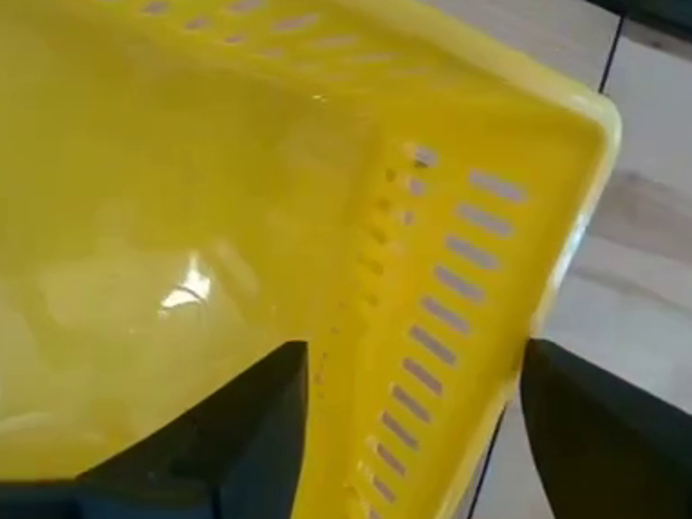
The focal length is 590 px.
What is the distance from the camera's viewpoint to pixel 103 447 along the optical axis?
0.182 meters

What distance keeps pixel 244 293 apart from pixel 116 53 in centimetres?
7.8

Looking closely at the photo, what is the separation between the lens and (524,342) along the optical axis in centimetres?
11.5

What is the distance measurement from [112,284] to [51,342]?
2.5cm

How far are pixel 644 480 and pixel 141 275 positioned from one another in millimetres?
148

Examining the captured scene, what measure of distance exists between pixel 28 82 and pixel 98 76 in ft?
0.060

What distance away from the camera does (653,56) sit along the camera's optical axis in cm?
23.4

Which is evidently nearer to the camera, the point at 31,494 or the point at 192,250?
the point at 31,494

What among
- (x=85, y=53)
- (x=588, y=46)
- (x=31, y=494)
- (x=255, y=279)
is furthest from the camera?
(x=588, y=46)

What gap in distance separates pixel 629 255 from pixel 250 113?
16.3cm

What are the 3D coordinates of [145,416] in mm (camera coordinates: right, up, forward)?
(-63, -49, 183)

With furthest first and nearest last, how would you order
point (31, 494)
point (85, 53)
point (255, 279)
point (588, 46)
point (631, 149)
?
point (631, 149), point (588, 46), point (255, 279), point (85, 53), point (31, 494)

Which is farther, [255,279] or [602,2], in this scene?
[602,2]

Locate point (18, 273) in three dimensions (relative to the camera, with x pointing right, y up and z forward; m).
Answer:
(-0.094, -0.004, 0.169)

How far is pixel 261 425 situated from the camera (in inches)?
2.81

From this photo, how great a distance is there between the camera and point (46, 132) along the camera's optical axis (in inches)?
6.43

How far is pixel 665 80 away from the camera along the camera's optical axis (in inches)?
9.26

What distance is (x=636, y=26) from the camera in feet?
0.759

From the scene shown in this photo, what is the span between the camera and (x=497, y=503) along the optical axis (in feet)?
0.759

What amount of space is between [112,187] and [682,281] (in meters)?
0.221

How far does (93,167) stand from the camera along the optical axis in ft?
0.549

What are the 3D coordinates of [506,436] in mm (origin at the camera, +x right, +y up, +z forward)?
(65, -71, 232)

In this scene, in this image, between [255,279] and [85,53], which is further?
[255,279]
